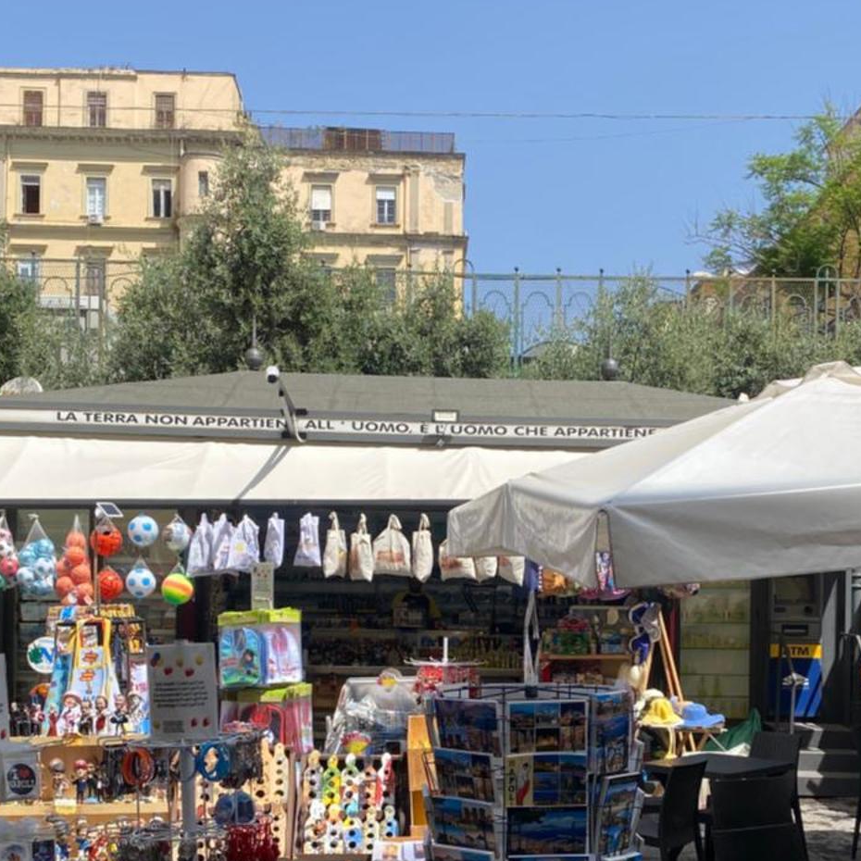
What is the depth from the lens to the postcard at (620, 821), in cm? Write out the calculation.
Edges: (617, 776), (617, 857)
Physical span across the view: about 19.2 cm
Span in the image = 857 - 776 = 81 px
Focal length: about 1340 px
Distance from the camera = focal length * physical span / span in the image = 1340 * 19.2 / 81 = 317.6 cm
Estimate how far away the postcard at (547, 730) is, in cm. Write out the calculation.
Edges: (506, 726), (588, 726)
Physical span across the view: about 19.0 cm
Span in the image = 588 - 506 = 82 px
Distance from the camera = focal length * physical span / span in the image = 1340 * 19.0 / 82 = 310.5 cm
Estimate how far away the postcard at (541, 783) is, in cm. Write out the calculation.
Edges: (504, 780), (587, 780)
Physical span across the view: about 19.3 cm
Span in the image = 587 - 504 = 83 px
Distance from the camera = focal length * physical span / span in the image = 1340 * 19.3 / 83 = 311.6 cm
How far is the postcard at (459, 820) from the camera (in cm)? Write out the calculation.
Edges: (428, 817), (496, 828)
Physical span across the view: about 16.5 cm
Span in the image = sqrt((496 - 428)^2 + (828 - 817)^2) = 69 px
Distance from the camera = focal length * physical span / span in the image = 1340 * 16.5 / 69 = 320.4 cm
